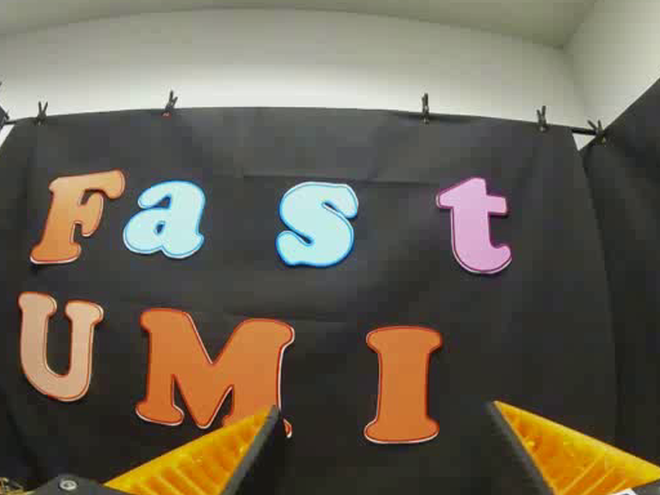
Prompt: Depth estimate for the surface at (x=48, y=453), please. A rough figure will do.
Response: approx. 671 mm

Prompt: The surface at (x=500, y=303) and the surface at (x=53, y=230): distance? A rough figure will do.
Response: approx. 994 mm

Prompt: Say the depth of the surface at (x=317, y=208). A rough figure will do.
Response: approx. 856 mm

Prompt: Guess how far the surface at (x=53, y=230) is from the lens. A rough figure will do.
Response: approx. 823 mm

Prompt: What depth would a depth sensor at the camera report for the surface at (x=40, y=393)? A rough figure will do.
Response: approx. 712 mm

